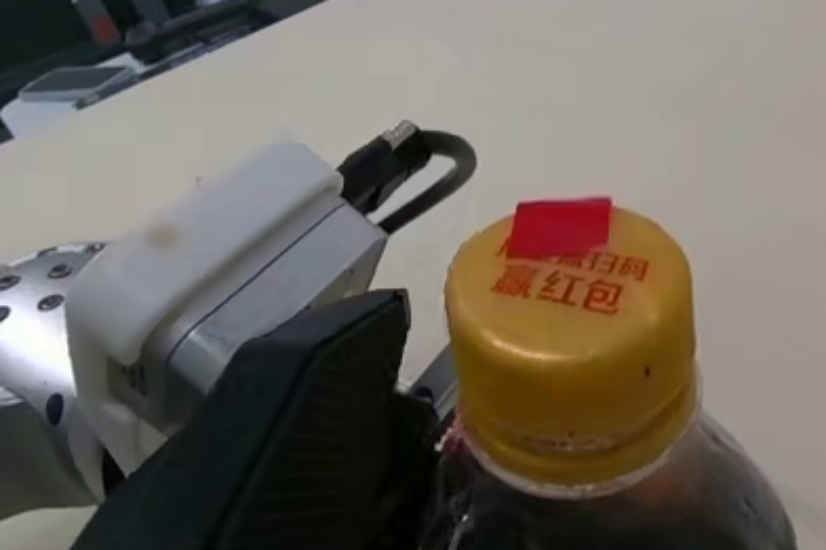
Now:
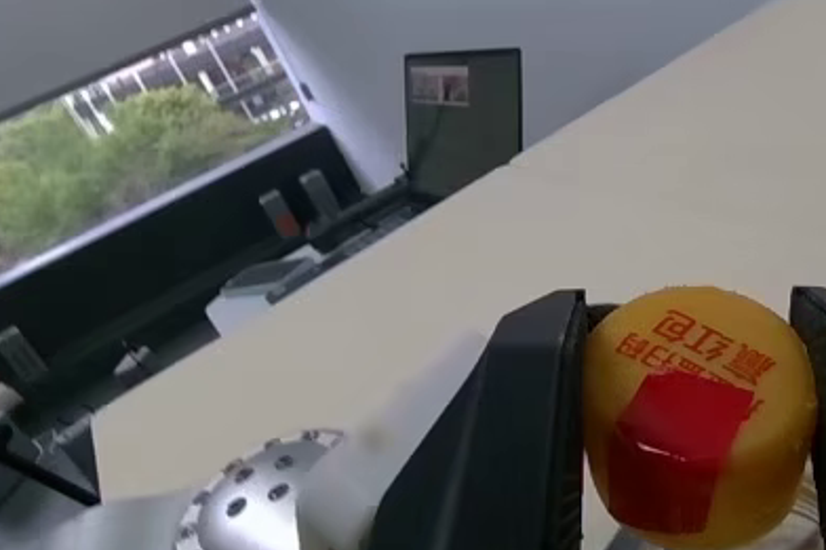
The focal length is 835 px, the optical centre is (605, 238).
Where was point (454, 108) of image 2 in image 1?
out of view
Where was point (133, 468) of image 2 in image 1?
out of view
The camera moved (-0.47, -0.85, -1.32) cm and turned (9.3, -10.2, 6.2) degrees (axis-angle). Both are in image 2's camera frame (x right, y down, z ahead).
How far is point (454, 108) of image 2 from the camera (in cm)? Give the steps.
Match in image 1: out of view, so can't triangulate
Depth by eye: about 100.3 cm
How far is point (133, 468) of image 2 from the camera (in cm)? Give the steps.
Match in image 1: out of view, so can't triangulate
Depth by eye: about 51.1 cm
